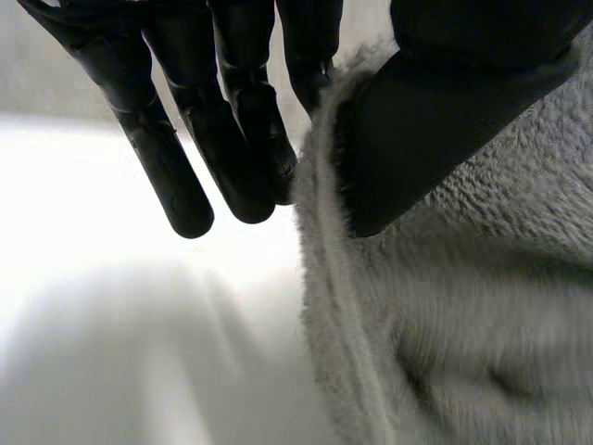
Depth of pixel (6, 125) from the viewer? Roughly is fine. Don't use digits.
Fifty-two centimetres.

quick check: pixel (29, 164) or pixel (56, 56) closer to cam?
Pixel (29, 164).

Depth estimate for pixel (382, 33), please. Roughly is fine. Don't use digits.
Seventy centimetres.

